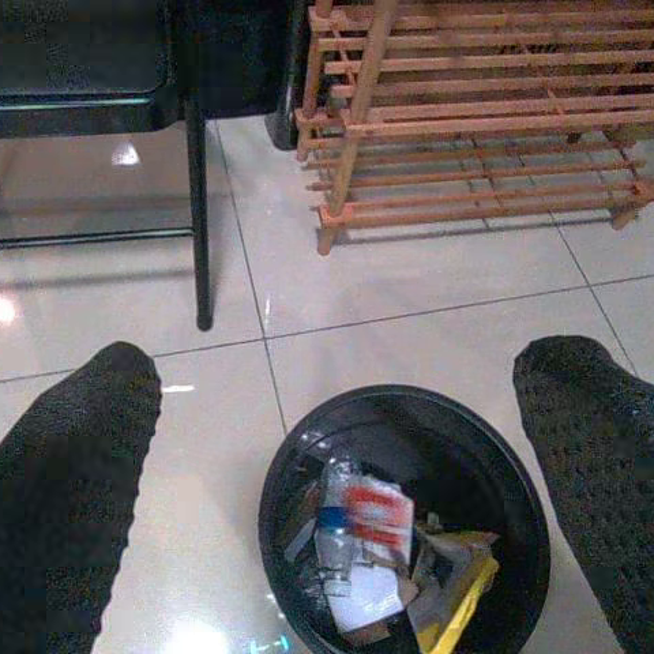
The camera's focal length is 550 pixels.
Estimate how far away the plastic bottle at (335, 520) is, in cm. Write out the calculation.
True span ≈ 14.9 cm
Opposite edges: (331, 594), (340, 457)
Apparent span = sqrt((340 - 331)^2 + (594 - 457)^2) = 137 px
Depth = focal length * true span / apparent span = 550 * 14.9 / 137 = 59.8 cm
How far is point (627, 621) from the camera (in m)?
0.071
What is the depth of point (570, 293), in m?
0.903
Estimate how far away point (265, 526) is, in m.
0.460
